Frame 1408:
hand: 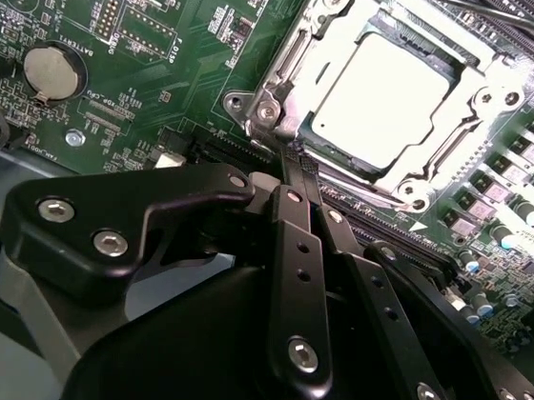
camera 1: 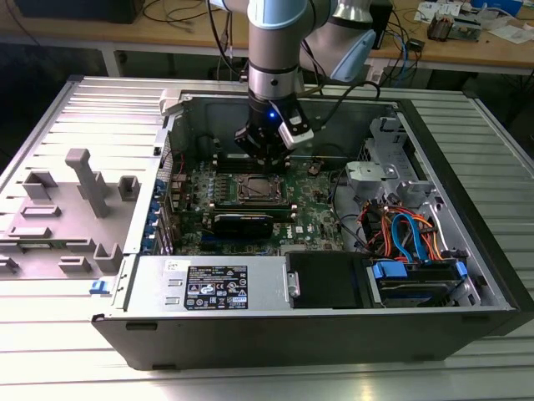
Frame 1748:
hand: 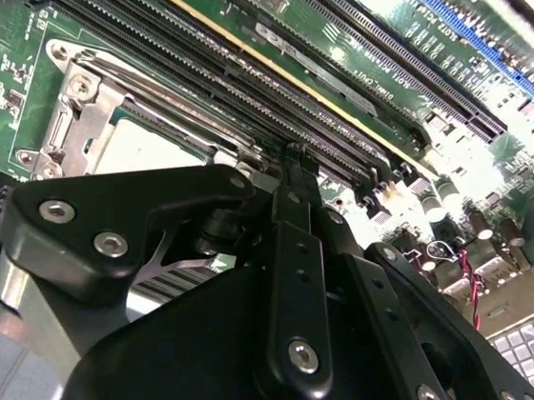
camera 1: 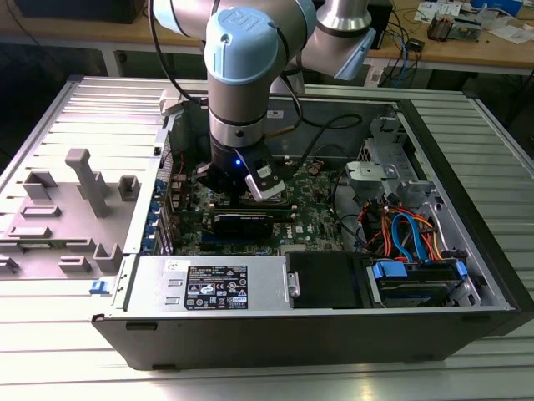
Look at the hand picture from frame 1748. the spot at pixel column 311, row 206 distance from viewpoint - 126 mm
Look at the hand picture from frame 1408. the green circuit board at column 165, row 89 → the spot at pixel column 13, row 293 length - 97 mm
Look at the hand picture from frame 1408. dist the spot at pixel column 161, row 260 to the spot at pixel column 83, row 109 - 87 mm
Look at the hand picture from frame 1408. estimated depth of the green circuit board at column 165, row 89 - 147 mm
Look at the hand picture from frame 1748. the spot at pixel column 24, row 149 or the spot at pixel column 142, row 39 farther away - the spot at pixel column 24, row 149
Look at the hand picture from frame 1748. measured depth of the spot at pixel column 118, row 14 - 120 mm
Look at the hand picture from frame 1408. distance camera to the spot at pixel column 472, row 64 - 141 mm
